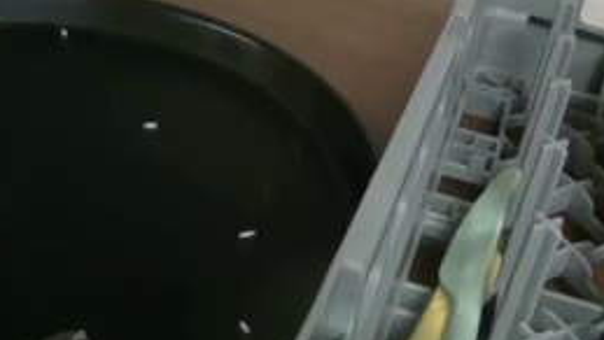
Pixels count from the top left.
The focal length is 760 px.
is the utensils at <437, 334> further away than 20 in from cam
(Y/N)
N
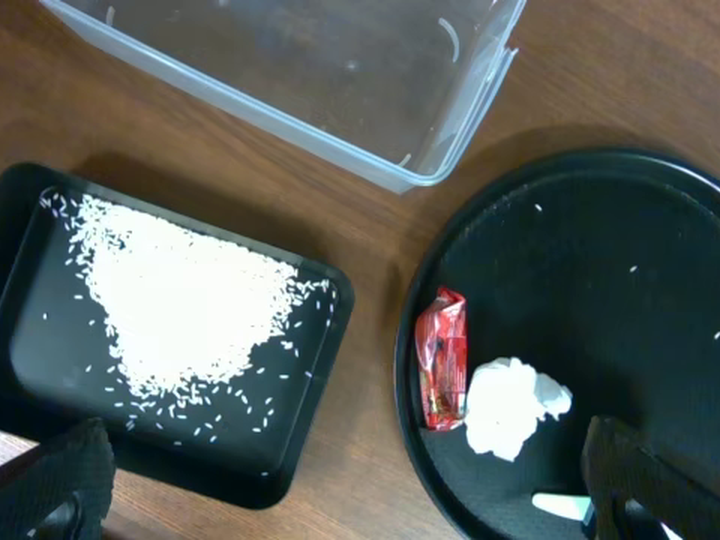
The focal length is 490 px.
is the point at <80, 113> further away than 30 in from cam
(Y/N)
N
